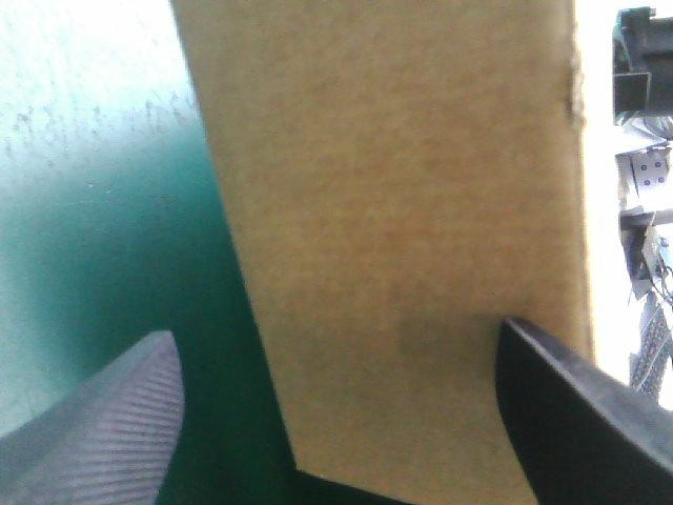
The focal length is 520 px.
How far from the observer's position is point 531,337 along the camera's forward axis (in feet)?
0.345

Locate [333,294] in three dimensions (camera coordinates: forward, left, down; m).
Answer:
(0.144, 0.000, 0.019)

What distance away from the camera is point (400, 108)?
11.8 centimetres

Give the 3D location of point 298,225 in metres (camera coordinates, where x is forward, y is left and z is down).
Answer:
(0.142, 0.009, 0.000)

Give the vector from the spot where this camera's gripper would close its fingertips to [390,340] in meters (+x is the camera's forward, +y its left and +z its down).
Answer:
(0.019, -0.014, -0.001)

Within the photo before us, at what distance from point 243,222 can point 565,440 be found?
0.321ft

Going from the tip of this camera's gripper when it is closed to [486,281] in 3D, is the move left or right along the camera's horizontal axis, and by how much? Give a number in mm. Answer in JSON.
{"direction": "right", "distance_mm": 34}

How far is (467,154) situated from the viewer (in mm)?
114

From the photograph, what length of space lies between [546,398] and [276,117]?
0.293 ft

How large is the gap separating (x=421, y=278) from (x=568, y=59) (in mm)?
58

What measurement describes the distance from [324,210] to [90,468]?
78mm

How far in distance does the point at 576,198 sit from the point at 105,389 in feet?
0.314

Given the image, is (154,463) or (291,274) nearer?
(154,463)

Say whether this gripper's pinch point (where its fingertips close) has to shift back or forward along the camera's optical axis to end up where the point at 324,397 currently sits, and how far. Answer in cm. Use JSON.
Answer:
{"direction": "forward", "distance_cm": 3.9}

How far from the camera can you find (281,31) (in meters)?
0.126

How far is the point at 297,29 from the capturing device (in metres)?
0.124

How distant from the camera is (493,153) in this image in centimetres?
11.1

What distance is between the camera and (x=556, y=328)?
0.115 m

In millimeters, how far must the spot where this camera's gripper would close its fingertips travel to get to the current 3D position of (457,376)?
33

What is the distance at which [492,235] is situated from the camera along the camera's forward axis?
116mm

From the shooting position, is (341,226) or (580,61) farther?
(341,226)

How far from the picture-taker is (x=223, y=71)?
0.139 metres

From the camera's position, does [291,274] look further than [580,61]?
Yes

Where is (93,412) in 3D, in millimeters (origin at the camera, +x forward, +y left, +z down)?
(83, 38, 29)
